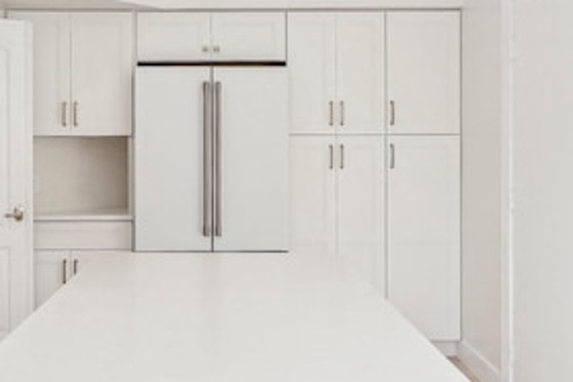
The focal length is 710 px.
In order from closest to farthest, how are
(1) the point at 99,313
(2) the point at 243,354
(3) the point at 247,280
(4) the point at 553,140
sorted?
(2) the point at 243,354, (1) the point at 99,313, (3) the point at 247,280, (4) the point at 553,140

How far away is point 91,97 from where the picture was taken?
411cm

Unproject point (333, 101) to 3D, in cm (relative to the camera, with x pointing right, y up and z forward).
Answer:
(27, 54, 427)

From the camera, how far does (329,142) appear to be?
14.1ft

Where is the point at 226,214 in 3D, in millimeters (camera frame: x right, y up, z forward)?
(-355, -132, 4101)

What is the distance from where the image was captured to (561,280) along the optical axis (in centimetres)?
312

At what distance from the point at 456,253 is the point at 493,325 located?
0.61 meters

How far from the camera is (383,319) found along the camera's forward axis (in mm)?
1763

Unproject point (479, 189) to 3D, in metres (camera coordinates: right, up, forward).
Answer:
(1.05, 0.02, 4.05)

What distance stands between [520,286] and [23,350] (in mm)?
2684

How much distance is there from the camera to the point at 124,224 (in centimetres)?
415

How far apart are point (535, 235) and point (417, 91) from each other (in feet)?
4.16

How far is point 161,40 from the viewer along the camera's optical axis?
4.13 metres

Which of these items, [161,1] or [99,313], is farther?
[161,1]

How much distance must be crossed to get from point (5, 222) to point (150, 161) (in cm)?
89

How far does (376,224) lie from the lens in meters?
4.34

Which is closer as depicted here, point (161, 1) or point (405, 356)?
point (405, 356)

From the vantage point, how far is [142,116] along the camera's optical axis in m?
4.00

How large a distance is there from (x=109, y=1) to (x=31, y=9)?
529 millimetres

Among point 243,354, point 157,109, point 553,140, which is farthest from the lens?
point 157,109

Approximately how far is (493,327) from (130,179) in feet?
7.33

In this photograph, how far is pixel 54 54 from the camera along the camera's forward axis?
4054 mm

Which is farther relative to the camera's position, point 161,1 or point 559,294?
point 161,1
